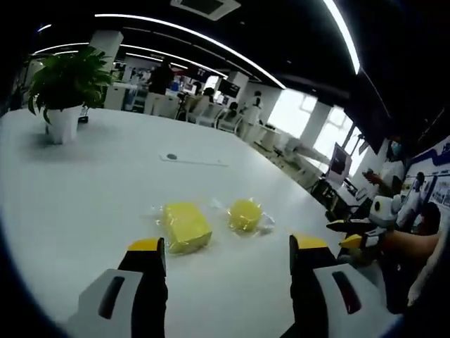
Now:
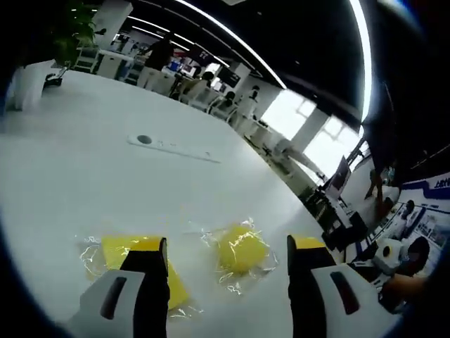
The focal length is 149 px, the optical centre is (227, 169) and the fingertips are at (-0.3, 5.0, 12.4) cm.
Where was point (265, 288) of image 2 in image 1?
[268, 242]
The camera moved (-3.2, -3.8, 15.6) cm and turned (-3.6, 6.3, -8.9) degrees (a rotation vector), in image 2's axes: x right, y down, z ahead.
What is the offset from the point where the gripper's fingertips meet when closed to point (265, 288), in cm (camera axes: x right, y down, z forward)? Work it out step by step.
In image 1: (268, 242)
Lens distortion: too large to triangulate
Estimated depth: about 19.4 cm
Right of the camera: about 6.6 cm
Down from the camera: about 20.9 cm
From the fingertips = (right, down, depth) - fingertips = (6.6, 20.9, 19.4) - (-0.3, 5.0, 12.4) = (6.9, 15.9, 7.0) cm
Between the fingers? no
